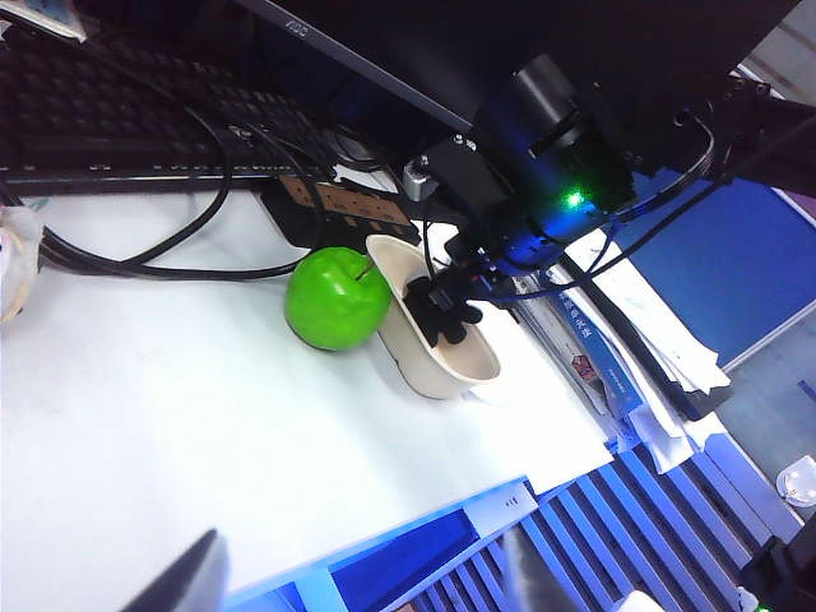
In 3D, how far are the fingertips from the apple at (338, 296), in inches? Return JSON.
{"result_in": 13.5}
